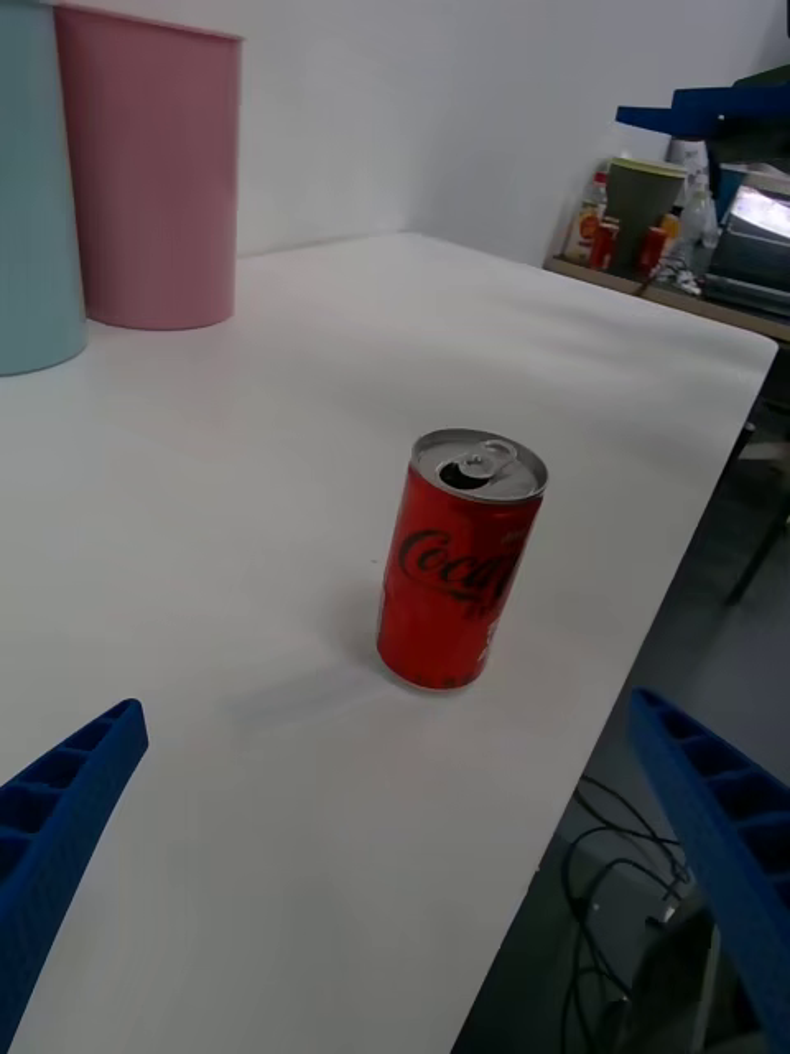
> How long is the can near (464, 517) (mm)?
roughly 108 mm
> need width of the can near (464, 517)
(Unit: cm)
roughly 4.8 cm
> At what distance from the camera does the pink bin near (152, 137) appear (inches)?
roughly 19.1 in
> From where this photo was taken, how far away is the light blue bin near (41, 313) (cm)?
roughly 46.0 cm
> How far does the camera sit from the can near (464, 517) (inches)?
roughly 8.9 in
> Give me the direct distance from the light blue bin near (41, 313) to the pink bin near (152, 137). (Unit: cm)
roughly 16.0 cm
